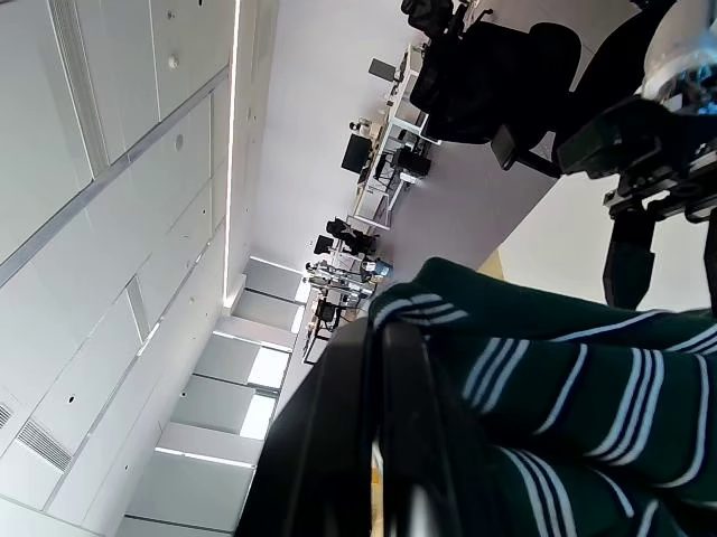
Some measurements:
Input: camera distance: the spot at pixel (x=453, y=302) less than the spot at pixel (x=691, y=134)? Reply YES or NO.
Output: YES
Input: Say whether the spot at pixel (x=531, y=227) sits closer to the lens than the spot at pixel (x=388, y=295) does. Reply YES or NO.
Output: NO
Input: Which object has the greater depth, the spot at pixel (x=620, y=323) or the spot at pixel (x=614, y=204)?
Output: spot at pixel (x=614, y=204)
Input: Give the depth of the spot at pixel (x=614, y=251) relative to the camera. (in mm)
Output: 239
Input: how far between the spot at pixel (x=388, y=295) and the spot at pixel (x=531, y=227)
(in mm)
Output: 714
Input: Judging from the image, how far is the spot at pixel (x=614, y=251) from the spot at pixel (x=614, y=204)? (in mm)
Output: 32
